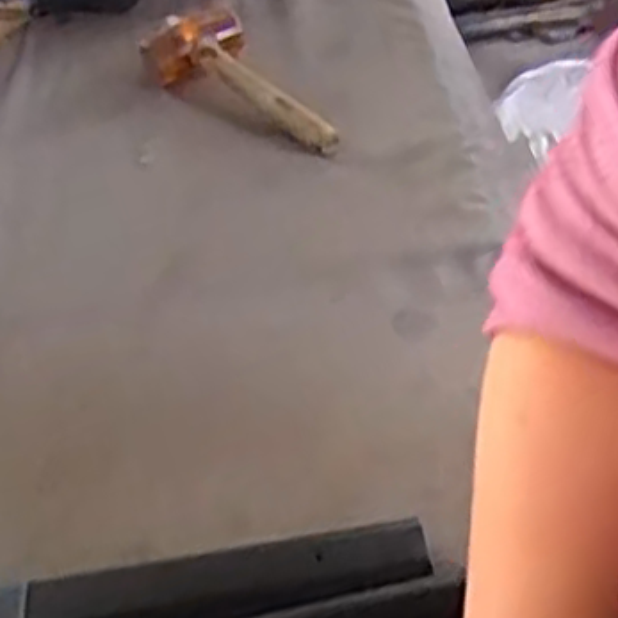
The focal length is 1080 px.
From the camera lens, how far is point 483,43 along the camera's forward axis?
2.654m

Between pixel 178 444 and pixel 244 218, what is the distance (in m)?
0.230

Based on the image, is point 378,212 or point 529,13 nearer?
point 378,212

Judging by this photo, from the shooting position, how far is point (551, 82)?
1.252 meters

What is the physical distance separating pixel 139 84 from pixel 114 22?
0.507 ft

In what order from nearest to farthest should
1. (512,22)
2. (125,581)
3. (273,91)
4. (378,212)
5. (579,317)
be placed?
(579,317), (125,581), (378,212), (273,91), (512,22)

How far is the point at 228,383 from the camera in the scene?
79.7cm

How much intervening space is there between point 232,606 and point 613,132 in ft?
1.231

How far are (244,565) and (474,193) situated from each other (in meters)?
0.406

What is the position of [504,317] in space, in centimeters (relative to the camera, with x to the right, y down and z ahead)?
(7.2, 0.3, 39.4)

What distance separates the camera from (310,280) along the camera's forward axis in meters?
0.866

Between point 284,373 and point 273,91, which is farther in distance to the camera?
point 273,91

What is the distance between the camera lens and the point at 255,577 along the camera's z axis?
63.6 cm

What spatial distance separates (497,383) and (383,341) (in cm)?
42.5

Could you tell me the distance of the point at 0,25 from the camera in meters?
1.214

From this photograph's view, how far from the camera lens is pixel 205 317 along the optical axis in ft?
2.757

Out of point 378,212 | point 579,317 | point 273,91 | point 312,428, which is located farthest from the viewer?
point 273,91

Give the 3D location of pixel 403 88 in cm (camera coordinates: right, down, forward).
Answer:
(9.3, -21.8, 105.1)

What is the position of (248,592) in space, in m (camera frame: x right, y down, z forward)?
(-0.034, 0.158, 0.623)

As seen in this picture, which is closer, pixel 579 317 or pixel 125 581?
pixel 579 317

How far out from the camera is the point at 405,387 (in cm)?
78.6

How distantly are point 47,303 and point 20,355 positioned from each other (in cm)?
6.0

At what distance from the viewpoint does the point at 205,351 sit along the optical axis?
0.812 meters
